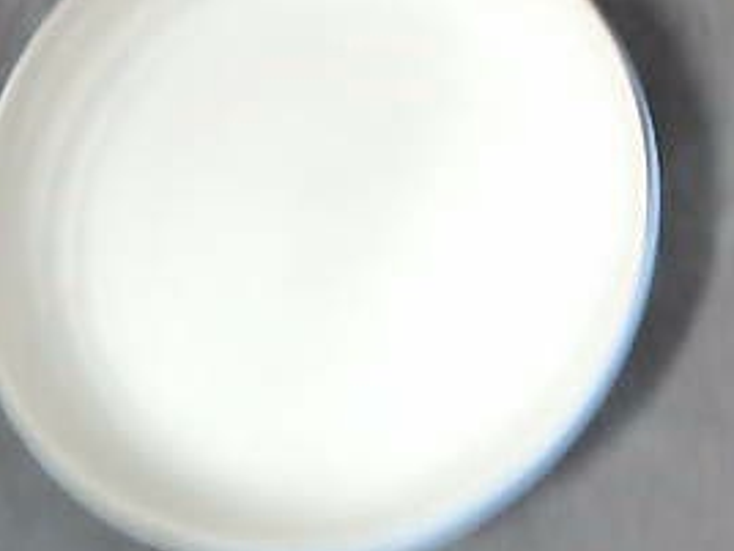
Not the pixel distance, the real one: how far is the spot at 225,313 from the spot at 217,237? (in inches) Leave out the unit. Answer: 1.0
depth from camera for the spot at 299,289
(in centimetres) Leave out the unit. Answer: 38.0
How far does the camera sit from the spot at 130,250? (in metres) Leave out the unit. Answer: 0.409
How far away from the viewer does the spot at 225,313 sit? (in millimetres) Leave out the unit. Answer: 389
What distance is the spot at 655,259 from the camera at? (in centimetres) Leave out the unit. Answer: 34.4
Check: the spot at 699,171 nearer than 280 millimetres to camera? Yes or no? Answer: no
